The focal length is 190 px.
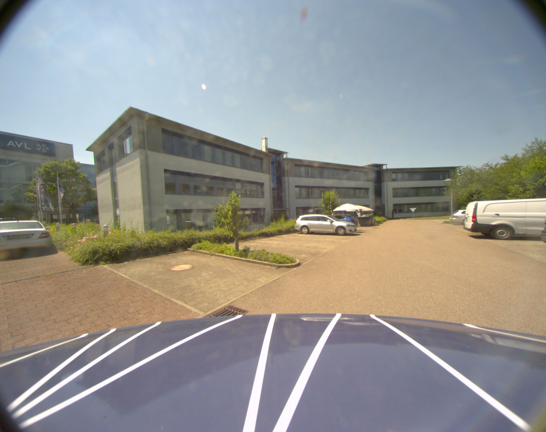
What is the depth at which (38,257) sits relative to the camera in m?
8.16

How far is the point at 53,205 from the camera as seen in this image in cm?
2018

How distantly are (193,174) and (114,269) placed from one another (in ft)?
40.8

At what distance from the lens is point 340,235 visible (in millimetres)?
13006

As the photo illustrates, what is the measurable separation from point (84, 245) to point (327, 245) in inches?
403

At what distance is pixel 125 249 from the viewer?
21.5 ft

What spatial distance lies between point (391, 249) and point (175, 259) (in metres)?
8.73

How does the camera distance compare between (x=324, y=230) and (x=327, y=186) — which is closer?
(x=324, y=230)

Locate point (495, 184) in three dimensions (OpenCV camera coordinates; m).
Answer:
(27.28, -4.10, 23.61)

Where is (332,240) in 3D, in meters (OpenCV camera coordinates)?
(3.38, 1.33, 11.15)

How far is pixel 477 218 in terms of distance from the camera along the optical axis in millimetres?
9418

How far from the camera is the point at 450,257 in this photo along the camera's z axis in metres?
6.49

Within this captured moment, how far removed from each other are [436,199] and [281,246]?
44.4 meters

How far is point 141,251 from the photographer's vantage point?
6.96 meters

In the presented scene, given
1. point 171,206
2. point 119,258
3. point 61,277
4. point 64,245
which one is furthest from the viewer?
point 171,206

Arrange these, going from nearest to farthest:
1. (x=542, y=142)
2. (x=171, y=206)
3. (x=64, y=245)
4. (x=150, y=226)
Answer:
(x=64, y=245), (x=150, y=226), (x=171, y=206), (x=542, y=142)

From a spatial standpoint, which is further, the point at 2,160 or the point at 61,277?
the point at 2,160

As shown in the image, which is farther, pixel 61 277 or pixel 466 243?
pixel 466 243

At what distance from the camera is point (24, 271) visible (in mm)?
6060

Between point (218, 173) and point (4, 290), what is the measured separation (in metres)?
15.9

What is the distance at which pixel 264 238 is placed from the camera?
500 inches

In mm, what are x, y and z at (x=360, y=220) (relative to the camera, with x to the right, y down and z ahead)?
(9500, 314, 20945)

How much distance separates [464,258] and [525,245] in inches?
170
